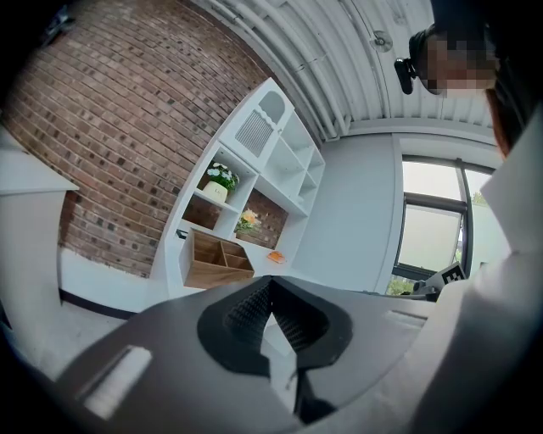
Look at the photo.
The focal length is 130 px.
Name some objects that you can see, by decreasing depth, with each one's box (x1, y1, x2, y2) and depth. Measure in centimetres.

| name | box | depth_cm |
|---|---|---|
| orange object | [267, 251, 286, 264] | 115.4 |
| orange flower | [242, 210, 256, 225] | 77.5 |
| white shelf cabinet | [151, 79, 325, 298] | 70.8 |
| potted white flower | [203, 162, 239, 203] | 63.8 |
| wooden desk organizer | [179, 229, 255, 289] | 38.3 |

